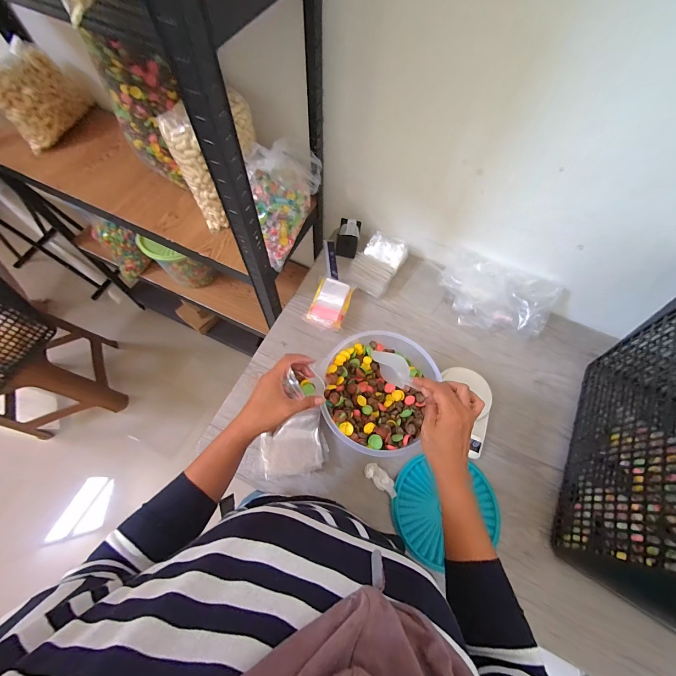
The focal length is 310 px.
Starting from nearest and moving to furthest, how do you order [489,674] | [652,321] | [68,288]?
1. [489,674]
2. [652,321]
3. [68,288]

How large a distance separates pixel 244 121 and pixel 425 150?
14.78 inches

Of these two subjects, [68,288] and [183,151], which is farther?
[68,288]

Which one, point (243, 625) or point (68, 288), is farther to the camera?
point (68, 288)

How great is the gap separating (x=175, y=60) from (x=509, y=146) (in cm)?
52.9

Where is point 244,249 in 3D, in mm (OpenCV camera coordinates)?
(-186, -177, 611)

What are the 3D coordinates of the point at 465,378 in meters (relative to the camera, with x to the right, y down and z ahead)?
(0.280, 0.089, 0.676)

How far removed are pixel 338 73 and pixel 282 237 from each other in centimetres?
31.4

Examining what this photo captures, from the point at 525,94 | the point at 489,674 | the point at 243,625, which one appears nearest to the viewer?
the point at 243,625

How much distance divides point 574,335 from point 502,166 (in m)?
0.472

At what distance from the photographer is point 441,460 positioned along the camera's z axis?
41.5 centimetres

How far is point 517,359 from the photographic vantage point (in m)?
0.751

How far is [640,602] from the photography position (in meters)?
0.514

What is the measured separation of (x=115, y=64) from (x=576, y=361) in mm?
1136

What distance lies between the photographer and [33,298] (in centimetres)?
156.8

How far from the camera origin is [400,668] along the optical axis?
0.656 ft

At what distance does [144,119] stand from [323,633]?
0.863 m

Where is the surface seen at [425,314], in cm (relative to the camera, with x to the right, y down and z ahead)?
(22.3, -6.1, 78.8)

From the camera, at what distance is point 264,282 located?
27.88 inches

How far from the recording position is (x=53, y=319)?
1.156 metres

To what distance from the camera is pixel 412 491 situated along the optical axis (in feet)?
2.012

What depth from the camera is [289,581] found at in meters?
0.233
